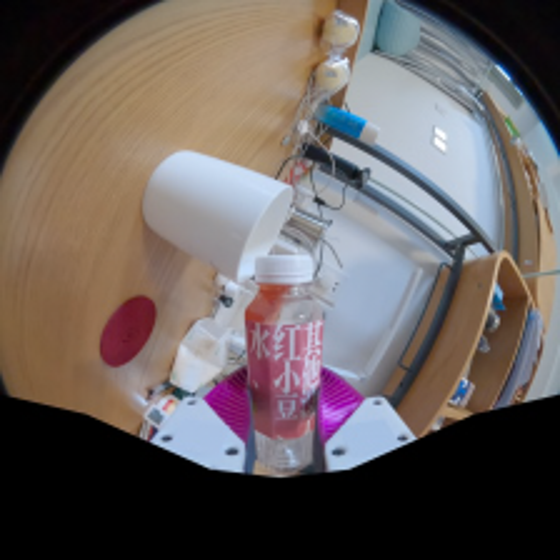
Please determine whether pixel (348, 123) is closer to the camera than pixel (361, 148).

Yes.

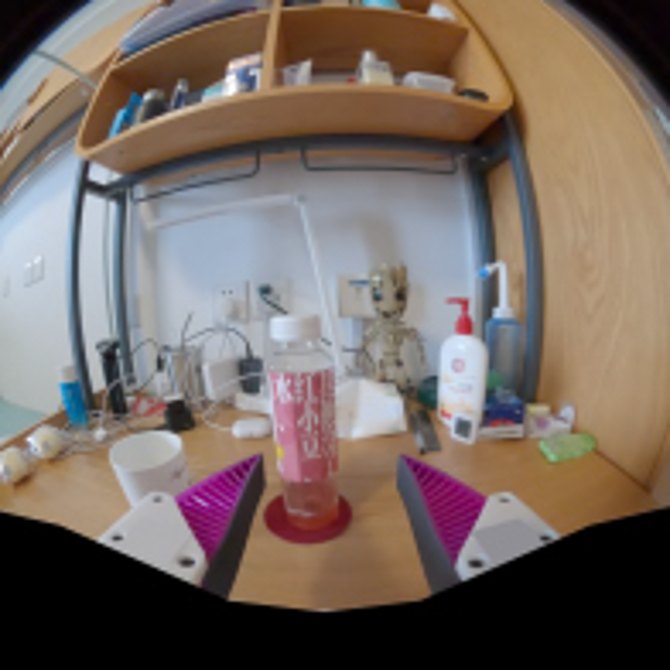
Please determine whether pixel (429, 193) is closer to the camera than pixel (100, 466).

No.

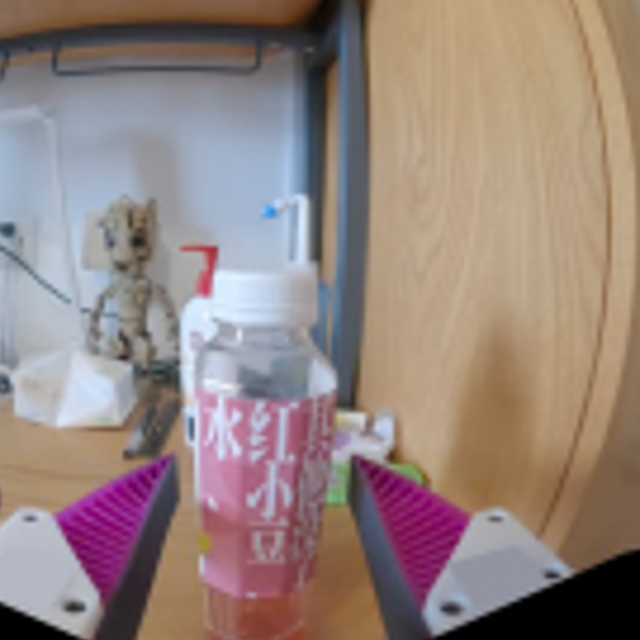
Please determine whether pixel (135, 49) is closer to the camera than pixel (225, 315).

No.

